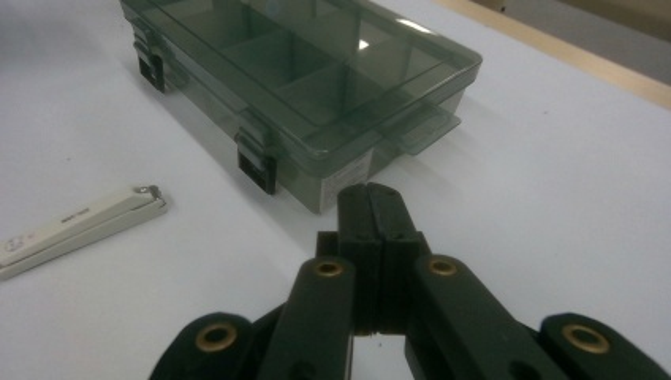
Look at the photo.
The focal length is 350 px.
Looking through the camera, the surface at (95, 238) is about 15.8 cm away.
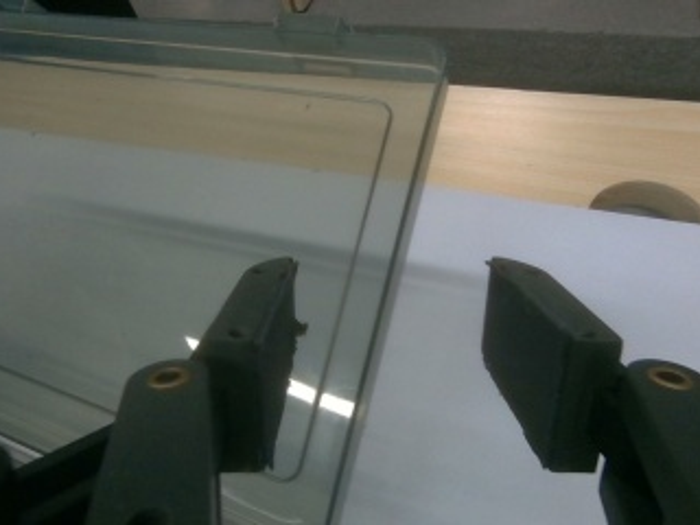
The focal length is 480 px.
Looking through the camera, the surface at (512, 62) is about 128.1 cm away.
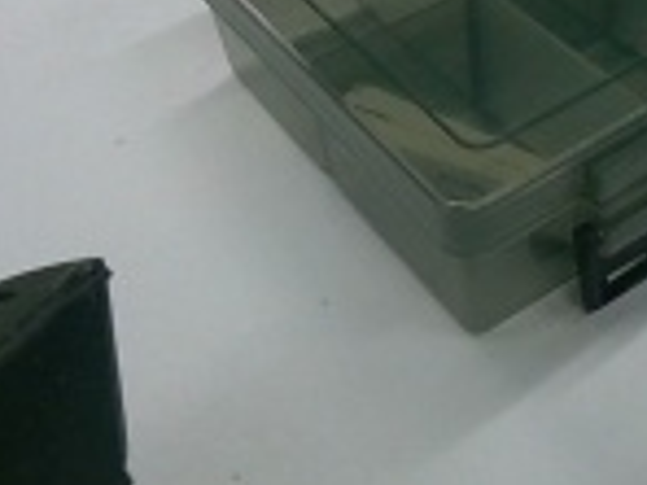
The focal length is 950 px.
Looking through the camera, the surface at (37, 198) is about 27.1 cm away.
